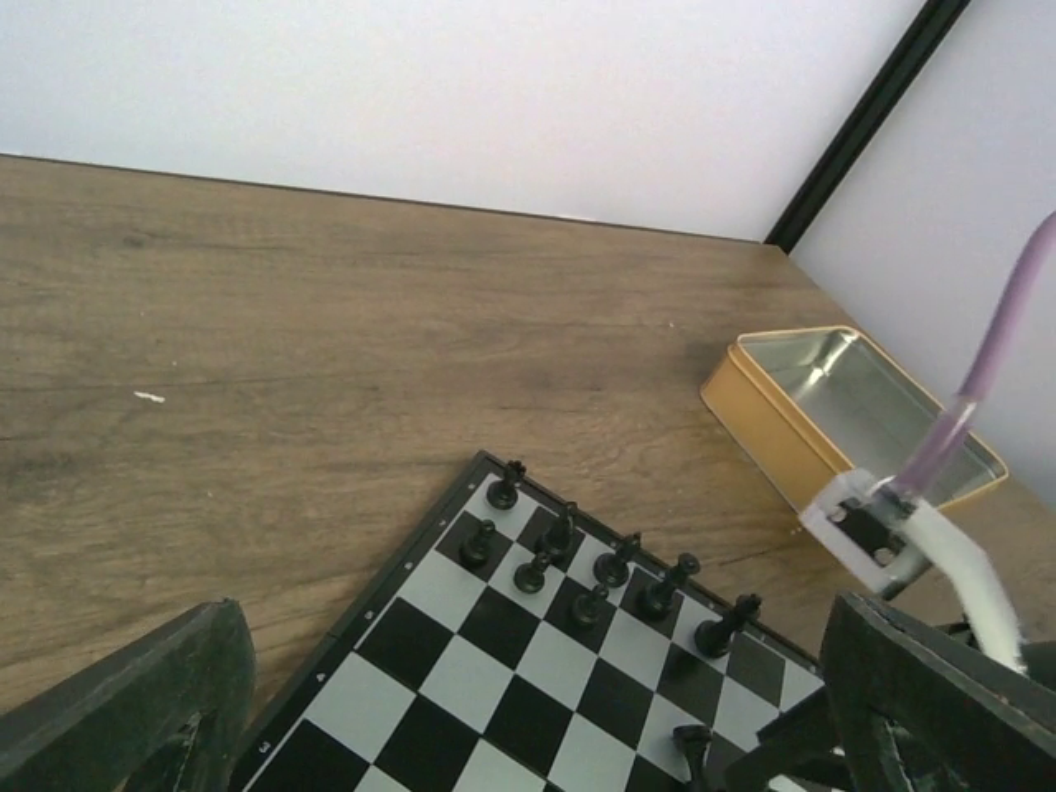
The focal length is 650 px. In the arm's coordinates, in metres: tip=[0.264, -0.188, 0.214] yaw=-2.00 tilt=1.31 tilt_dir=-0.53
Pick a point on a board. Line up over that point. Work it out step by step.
Board: at (456, 680)
Going straight down, the gripper lands: below the picture
Gap right in the picture ≈ 0.032 m
Gap up in the picture ≈ 0.083 m
Picture right, in the arm's axes = (cos(yaw), sin(yaw)) = (cos(-2.00), sin(-2.00)) = (-0.416, -0.909)
Picture up, in the arm's axes = (-sin(yaw), cos(yaw)) = (0.909, -0.416)
Move = gap right × picture right + gap up × picture up = 0.032 × (-0.416, -0.909) + 0.083 × (0.909, -0.416) = (0.062, -0.064) m
Goal = tip + move = (0.264, -0.188) + (0.062, -0.064) = (0.326, -0.252) m
Distance to move = √(0.062² + (-0.064)²) = 0.089 m
Lined up before the move (within 0.02 m)? 0.089 ≥ 0.02, so no
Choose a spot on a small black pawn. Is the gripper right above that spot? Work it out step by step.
Small black pawn: at (504, 490)
Going straight down, the gripper lands: below the picture
Gap right in the picture ≈ 0.047 m
Gap up in the picture ≈ 0.186 m
Picture right, in the arm's axes = (cos(yaw), sin(yaw)) = (cos(-2.00), sin(-2.00)) = (-0.416, -0.909)
Picture up, in the arm's axes = (-sin(yaw), cos(yaw)) = (0.909, -0.416)
Move = gap right × picture right + gap up × picture up = 0.047 × (-0.416, -0.909) + 0.186 × (0.909, -0.416) = (0.150, -0.120) m
Goal = tip + move = (0.264, -0.188) + (0.150, -0.120) = (0.414, -0.308) m
Distance to move = √(0.150² + (-0.120)²) = 0.192 m
Lined up (within 0.02 m)? 0.192 ≥ 0.02, so no
